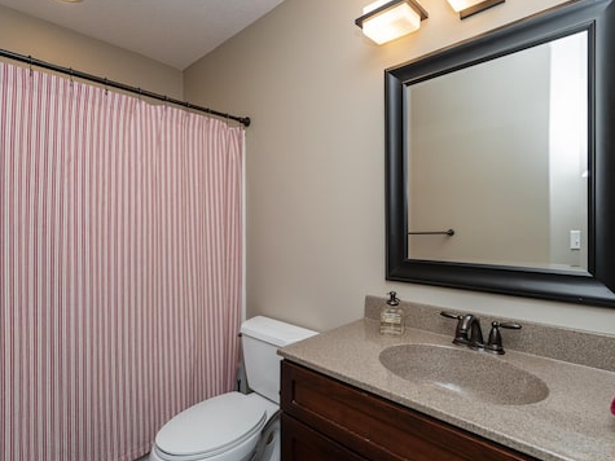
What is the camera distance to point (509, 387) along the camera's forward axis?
0.99 meters

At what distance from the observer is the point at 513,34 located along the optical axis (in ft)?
3.58

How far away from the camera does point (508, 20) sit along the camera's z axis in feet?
3.63

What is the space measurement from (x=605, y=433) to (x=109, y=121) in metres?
1.93

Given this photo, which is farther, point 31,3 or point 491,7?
point 31,3

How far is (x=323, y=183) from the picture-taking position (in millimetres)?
1604

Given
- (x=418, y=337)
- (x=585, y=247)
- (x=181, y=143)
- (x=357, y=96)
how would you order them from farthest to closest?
(x=181, y=143), (x=357, y=96), (x=418, y=337), (x=585, y=247)

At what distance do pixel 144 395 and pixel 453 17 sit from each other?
2088 mm

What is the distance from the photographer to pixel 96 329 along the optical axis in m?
1.49

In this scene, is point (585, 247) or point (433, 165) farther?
point (433, 165)

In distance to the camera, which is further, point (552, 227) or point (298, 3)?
point (298, 3)

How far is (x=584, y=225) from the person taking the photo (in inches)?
39.2

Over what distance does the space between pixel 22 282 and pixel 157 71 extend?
1678 mm

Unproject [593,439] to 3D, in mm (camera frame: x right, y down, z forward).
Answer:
(538, 394, 656)

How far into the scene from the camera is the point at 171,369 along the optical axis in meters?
1.72

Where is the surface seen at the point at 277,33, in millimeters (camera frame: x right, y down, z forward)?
(-161, -1047, 1789)

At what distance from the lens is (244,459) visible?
134 cm

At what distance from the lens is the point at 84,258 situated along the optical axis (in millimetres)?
1457

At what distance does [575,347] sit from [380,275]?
25.4 inches

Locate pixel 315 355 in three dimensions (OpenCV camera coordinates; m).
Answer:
(0.02, 0.39, 1.05)

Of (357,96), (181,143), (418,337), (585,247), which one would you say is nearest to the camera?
(585,247)

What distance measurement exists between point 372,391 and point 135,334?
1.24 meters

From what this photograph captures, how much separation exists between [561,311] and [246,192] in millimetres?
1591
